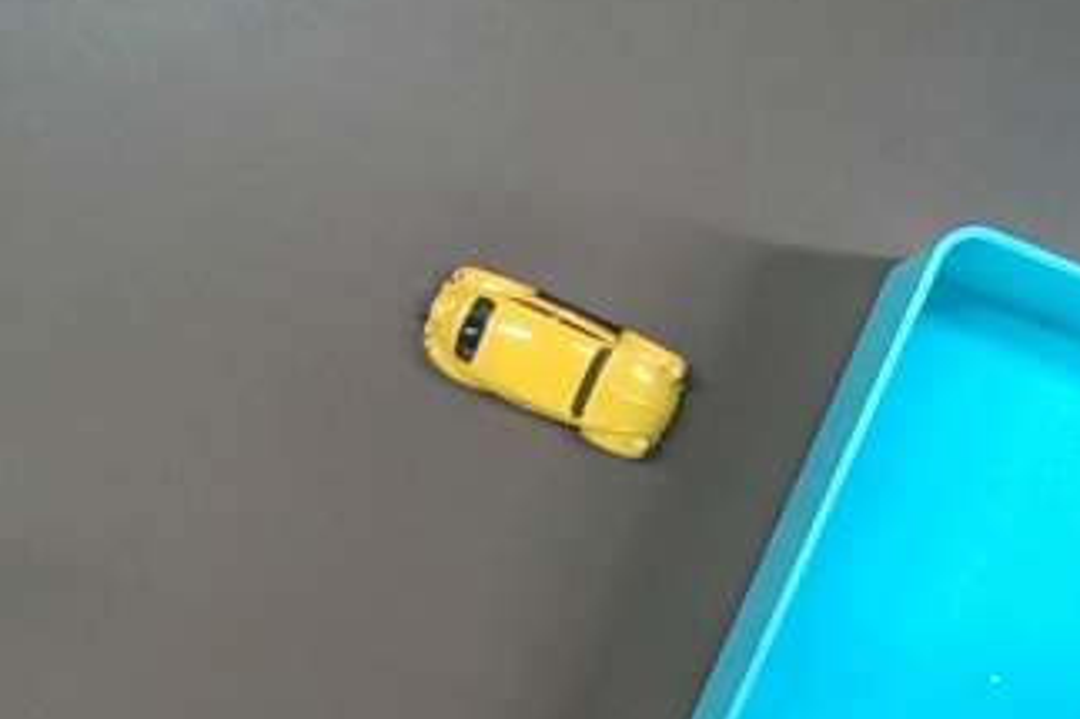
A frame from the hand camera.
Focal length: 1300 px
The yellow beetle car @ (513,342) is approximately 4.5 cm in width.
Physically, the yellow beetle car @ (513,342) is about 10.6 cm in length.
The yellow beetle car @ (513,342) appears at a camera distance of 50.7 cm.
